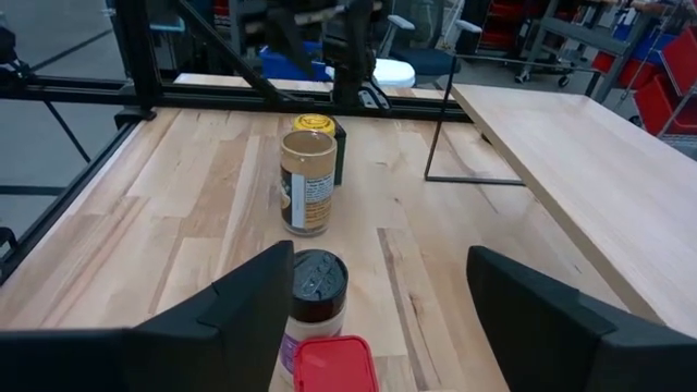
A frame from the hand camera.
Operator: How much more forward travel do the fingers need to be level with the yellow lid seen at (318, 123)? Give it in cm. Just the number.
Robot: 31.4
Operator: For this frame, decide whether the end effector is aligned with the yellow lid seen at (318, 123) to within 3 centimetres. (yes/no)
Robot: no
